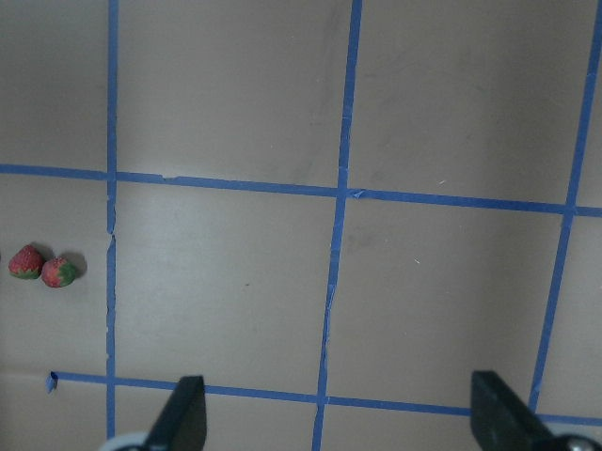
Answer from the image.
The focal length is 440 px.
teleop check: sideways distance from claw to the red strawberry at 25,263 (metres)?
Roughly 0.305 metres left.
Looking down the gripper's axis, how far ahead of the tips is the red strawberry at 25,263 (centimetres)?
Estimated 29.3 centimetres.
